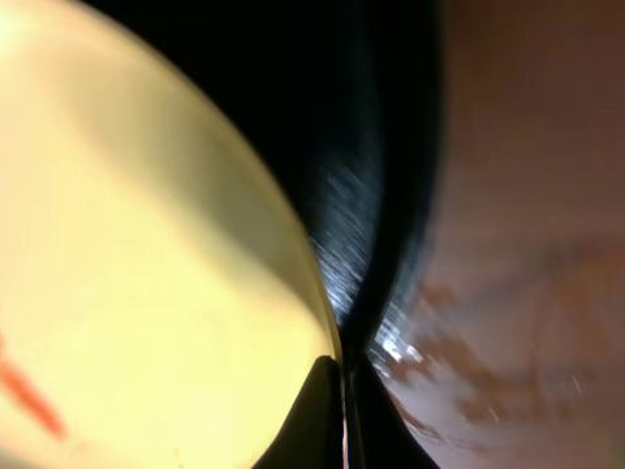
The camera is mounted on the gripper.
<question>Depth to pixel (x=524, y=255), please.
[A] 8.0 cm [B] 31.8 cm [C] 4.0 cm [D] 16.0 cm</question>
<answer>D</answer>
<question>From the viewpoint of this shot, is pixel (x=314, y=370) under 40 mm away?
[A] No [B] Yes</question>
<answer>A</answer>
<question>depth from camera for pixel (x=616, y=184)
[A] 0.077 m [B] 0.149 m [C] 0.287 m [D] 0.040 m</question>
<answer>B</answer>
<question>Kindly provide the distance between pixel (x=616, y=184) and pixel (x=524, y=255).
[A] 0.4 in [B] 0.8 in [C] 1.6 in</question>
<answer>C</answer>
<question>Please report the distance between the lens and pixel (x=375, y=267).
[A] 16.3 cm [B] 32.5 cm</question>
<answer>A</answer>
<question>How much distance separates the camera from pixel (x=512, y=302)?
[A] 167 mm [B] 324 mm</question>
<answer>A</answer>
